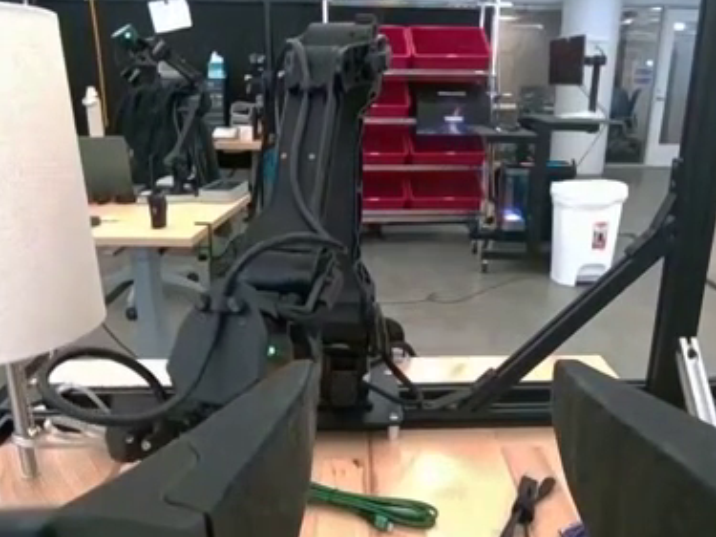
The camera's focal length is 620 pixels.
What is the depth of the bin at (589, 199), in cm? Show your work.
Physical span ~ 36.1 cm
Opposite edges: (554, 233), (617, 233)
Span in the image = 617 - 554 = 63 px
Depth = focal length * physical span / span in the image = 620 * 36.1 / 63 = 355.3 cm
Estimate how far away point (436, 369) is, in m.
0.812
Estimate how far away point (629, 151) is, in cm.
485.4
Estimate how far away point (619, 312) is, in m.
3.216
